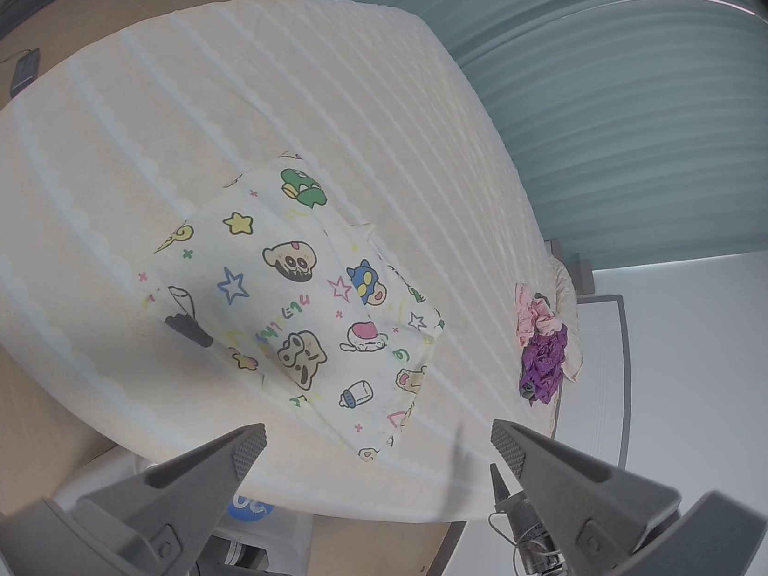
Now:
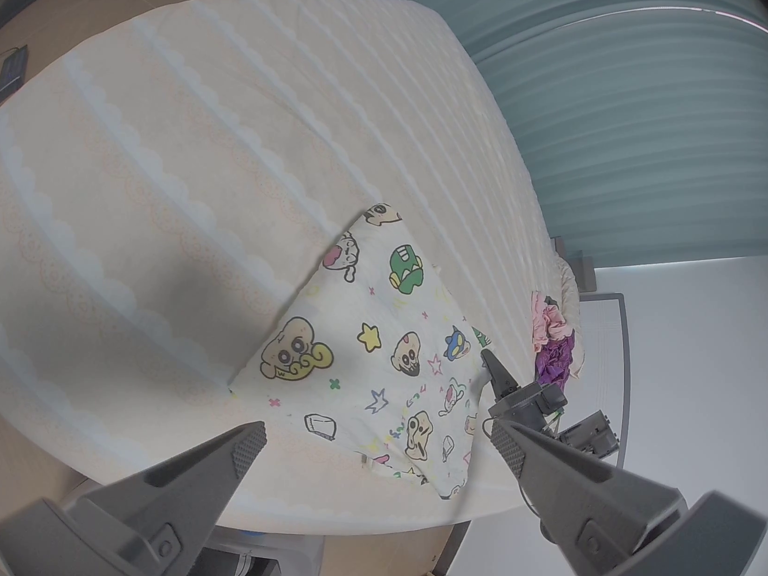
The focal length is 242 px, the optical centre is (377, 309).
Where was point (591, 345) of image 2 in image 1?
[589, 348]
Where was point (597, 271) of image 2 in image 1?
[595, 273]
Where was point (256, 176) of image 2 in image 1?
[196, 141]
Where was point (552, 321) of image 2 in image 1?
[540, 315]
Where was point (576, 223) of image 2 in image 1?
[571, 224]
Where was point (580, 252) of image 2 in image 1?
[577, 254]
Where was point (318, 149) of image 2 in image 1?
[256, 122]
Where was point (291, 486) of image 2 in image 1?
[191, 416]
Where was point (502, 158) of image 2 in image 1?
[480, 150]
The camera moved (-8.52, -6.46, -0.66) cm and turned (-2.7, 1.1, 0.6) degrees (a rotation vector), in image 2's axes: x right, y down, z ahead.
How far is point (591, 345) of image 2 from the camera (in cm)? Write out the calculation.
Same point in image 1: (589, 348)
Lens distortion: too large to triangulate
Depth by eye ≈ 129.3 cm
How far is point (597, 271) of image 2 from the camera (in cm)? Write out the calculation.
Same point in image 1: (595, 273)
Lens distortion: too large to triangulate
Depth by eye ≈ 155.7 cm
